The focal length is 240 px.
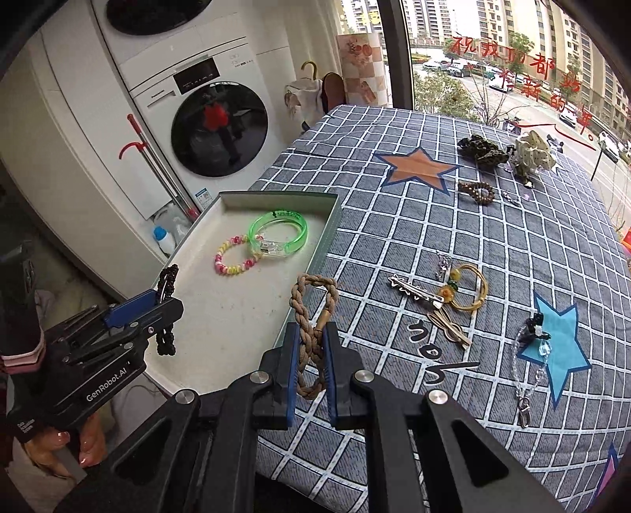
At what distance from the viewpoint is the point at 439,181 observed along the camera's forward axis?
324 millimetres

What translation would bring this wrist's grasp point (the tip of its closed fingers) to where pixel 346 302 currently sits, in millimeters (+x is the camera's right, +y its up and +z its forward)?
(38, 3, 120)

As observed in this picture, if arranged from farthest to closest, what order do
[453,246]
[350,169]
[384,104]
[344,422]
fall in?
[384,104] > [350,169] > [453,246] > [344,422]

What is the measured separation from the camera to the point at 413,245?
0.27m

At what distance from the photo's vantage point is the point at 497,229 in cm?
24.9

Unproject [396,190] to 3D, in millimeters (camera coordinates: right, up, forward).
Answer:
(130, 117, 332)

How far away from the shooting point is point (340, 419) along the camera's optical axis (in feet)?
0.20

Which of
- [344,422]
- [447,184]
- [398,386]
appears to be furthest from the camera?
[447,184]

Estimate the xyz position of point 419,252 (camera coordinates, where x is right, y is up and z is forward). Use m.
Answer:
(0.129, 0.020, 0.263)

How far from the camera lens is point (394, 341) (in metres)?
0.21

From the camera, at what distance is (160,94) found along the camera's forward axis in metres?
0.69

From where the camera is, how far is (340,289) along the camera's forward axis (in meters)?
0.26

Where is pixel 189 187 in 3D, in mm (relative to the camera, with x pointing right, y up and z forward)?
(-601, 413, 1071)

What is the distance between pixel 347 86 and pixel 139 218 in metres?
1.14

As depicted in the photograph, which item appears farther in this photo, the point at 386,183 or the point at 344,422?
the point at 386,183

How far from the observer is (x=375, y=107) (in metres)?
0.54

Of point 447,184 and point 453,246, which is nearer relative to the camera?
point 453,246

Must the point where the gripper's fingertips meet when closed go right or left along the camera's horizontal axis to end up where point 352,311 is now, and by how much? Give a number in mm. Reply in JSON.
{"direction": "right", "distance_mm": 43}

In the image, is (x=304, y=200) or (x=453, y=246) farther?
(x=304, y=200)

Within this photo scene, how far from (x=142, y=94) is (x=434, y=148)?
1.11 meters

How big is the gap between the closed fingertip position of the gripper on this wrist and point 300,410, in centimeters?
11.3

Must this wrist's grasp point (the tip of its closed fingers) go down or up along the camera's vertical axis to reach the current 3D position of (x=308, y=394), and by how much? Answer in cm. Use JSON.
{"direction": "down", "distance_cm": 3.0}

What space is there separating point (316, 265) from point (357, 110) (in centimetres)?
53.4

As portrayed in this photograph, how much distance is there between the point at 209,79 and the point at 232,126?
0.28 meters

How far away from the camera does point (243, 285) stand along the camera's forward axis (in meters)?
0.29

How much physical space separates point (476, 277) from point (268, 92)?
127.3 cm

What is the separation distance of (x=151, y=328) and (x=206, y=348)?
115mm
